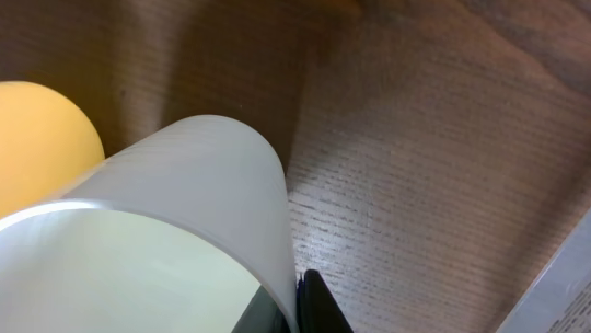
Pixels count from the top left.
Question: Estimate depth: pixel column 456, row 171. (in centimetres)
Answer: Estimated at 14.3 cm.

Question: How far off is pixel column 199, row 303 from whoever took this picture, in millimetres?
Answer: The camera is 120 mm from pixel column 199, row 303.

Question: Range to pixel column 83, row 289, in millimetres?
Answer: 102 mm.

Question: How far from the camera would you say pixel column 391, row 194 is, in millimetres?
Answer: 150 mm.

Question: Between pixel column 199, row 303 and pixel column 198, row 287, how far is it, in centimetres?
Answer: About 0.6 cm, straight-line.

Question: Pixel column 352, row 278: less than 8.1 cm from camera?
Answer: no

